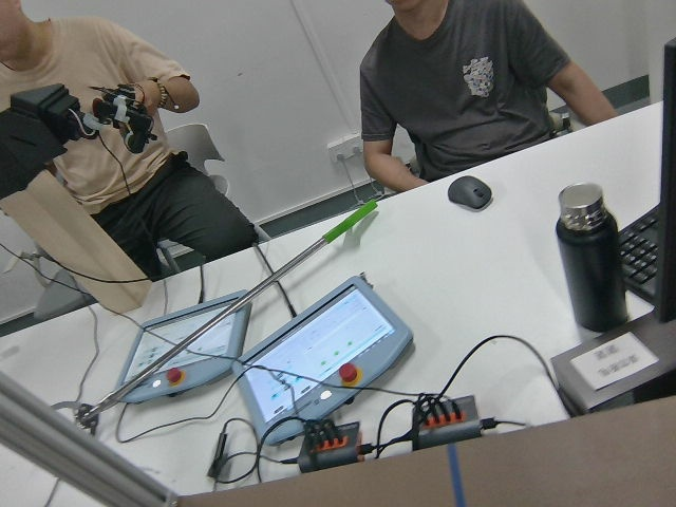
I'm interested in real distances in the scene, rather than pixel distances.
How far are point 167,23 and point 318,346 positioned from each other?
1780 mm

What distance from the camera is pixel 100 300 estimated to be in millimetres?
1243

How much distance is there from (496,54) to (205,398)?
3.429 ft

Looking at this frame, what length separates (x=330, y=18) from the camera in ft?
6.697

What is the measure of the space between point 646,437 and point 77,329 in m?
1.327

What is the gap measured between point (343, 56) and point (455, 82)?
1.006 meters

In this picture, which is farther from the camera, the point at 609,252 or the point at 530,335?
the point at 530,335

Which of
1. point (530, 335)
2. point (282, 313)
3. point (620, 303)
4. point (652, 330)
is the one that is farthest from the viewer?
point (282, 313)

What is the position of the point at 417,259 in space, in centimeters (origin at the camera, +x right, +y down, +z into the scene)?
(15.3, 1.5, 95.4)

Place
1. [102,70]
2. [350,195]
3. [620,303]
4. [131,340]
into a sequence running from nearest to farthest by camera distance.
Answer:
[620,303] → [131,340] → [102,70] → [350,195]

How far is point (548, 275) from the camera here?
0.795 meters

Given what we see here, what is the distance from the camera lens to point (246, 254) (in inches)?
49.02

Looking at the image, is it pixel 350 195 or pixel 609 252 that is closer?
pixel 609 252

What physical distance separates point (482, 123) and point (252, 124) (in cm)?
133.4

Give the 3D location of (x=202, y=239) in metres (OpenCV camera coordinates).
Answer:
(-0.392, -0.036, 1.397)

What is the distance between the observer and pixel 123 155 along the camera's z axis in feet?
4.797

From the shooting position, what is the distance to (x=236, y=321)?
1.003 m

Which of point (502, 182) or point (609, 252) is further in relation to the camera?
point (502, 182)

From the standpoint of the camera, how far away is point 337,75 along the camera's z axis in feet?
7.179

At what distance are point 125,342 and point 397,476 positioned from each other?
859mm

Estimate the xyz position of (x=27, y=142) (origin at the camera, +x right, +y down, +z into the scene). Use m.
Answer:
(-0.625, -0.221, 0.978)

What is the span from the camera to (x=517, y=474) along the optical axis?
496 millimetres

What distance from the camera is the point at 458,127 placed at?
1314 mm
